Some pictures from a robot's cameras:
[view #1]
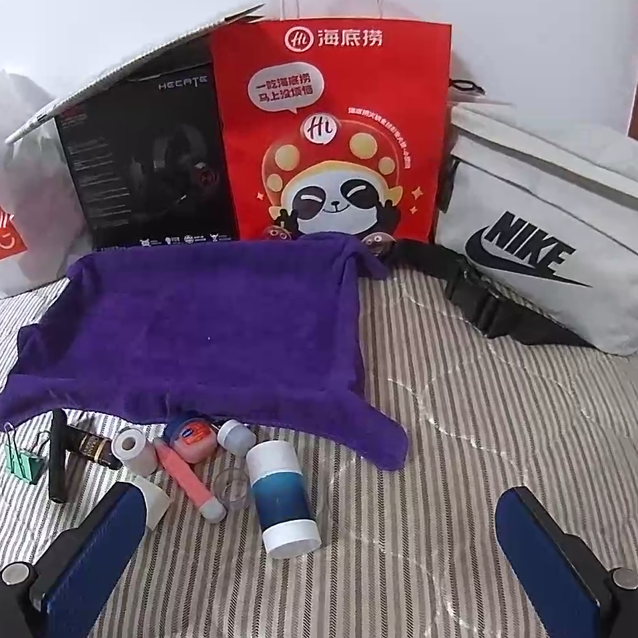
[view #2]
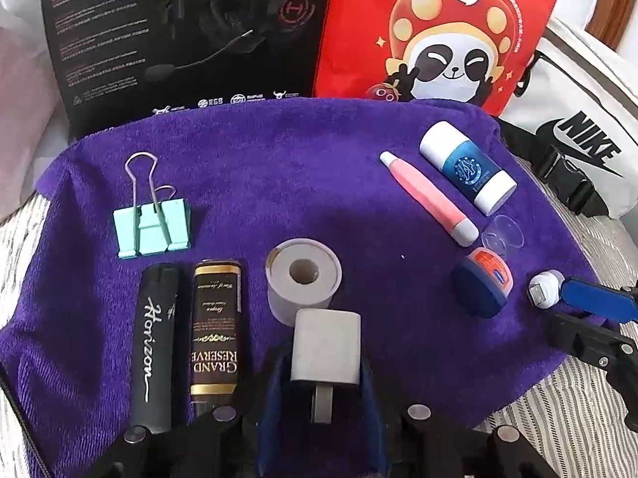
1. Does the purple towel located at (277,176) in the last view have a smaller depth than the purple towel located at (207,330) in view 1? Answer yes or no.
Yes
